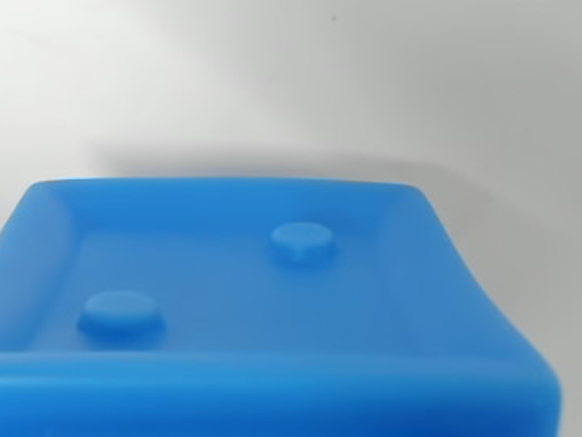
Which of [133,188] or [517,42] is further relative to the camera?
[517,42]

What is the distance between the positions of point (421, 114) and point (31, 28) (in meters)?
0.064

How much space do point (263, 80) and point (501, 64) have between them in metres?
0.038

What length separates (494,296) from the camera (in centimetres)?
14.4

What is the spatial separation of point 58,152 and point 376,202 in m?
0.055

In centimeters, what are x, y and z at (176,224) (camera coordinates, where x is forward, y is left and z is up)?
(10.3, 1.5, -0.1)

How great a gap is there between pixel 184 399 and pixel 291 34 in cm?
7.4

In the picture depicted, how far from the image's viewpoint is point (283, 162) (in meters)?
0.134

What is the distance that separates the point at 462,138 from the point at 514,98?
10mm

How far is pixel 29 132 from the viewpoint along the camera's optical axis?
130 millimetres

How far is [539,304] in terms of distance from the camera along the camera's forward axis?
0.145 m

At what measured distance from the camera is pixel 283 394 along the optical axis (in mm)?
70

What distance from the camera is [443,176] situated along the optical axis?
137 millimetres

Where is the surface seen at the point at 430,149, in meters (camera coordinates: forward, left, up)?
(0.135, -0.023, 0.011)

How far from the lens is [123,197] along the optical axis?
10.4 centimetres

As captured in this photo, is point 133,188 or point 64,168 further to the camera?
point 64,168

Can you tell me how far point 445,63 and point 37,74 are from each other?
0.214 ft

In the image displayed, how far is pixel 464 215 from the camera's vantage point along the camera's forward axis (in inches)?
5.48

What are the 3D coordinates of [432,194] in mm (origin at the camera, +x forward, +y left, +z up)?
(138, -24, 4)

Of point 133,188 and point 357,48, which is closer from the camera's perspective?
point 133,188

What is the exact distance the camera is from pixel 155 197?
0.104m
